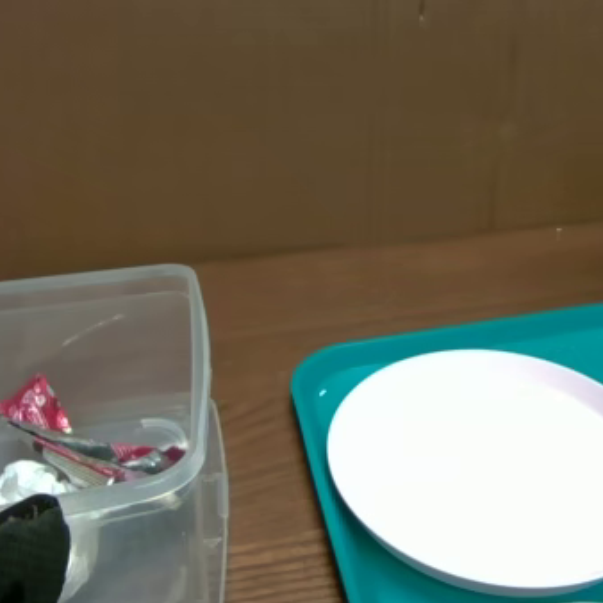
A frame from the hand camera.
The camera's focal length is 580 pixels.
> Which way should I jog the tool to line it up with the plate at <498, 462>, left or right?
Right.
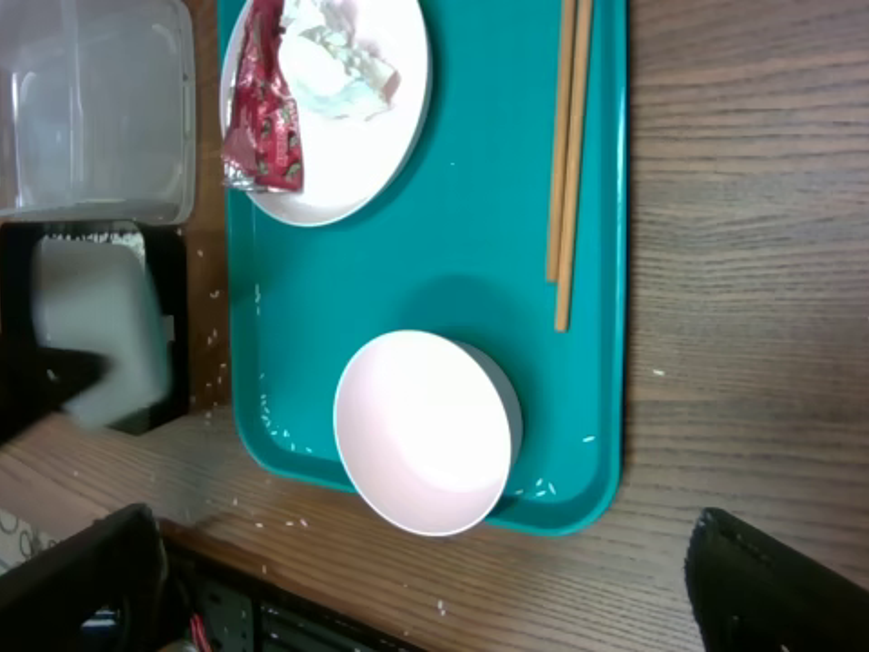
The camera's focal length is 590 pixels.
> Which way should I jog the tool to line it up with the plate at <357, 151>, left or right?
Left.
